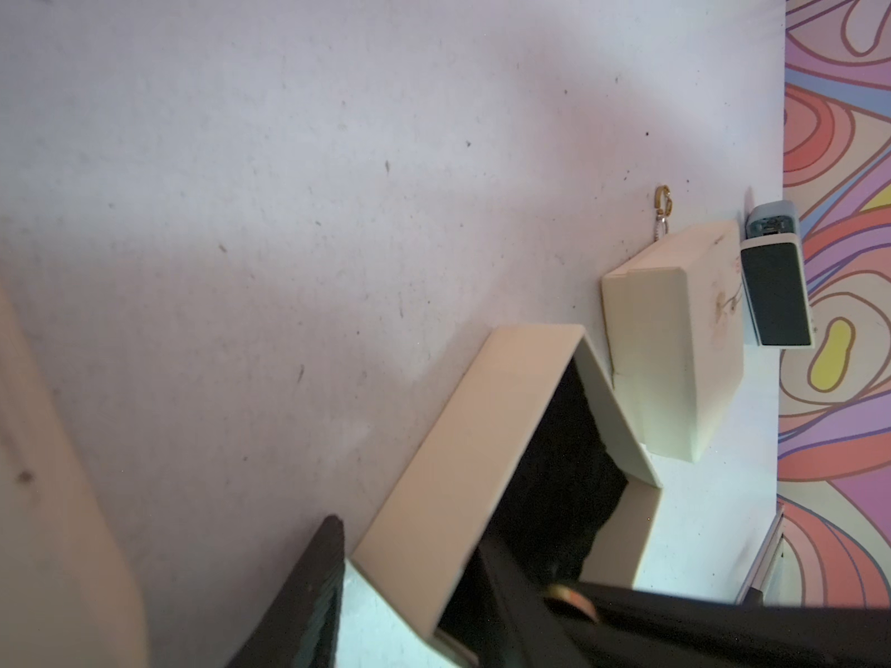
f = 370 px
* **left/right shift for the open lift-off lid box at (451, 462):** 1.4 cm to the right
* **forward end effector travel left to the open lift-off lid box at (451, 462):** 1.6 cm
